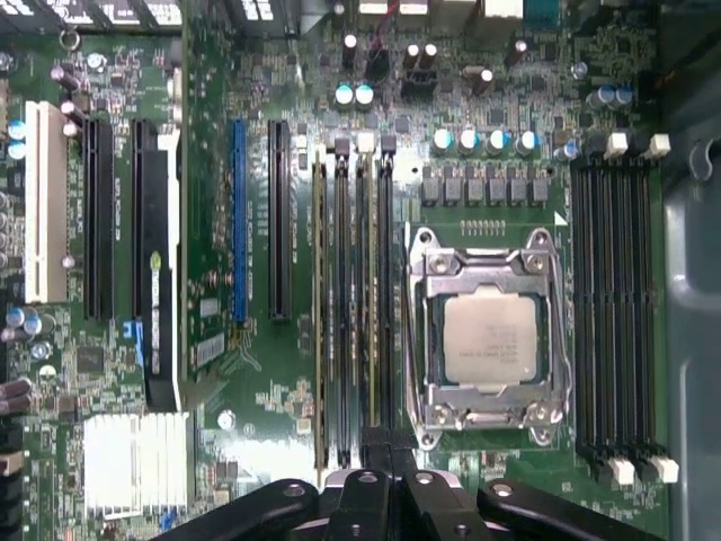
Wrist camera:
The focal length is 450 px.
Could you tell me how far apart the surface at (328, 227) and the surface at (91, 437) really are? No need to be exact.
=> 14 cm.
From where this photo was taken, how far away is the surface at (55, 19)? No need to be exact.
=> 20 cm.
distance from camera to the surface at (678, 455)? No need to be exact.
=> 21 cm.
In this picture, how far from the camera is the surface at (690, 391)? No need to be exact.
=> 21 cm.
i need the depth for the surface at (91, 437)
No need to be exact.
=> 19 cm.
